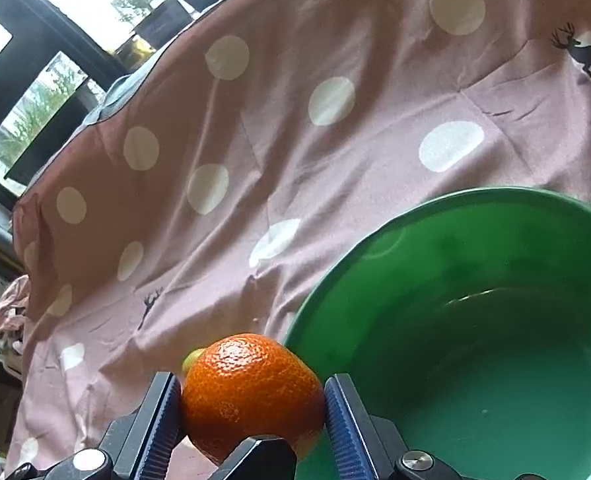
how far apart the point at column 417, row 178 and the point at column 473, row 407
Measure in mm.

Around 211 millimeters.

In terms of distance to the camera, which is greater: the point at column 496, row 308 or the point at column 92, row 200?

The point at column 92, row 200.

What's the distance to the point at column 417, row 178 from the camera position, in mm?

Around 356 millimeters.

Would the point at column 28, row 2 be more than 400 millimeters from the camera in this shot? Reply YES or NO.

YES.

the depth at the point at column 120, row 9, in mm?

Around 1061 millimeters.

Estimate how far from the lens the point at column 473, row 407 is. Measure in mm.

Around 209 millimeters.

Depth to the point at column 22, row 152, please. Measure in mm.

Around 1236 millimeters.

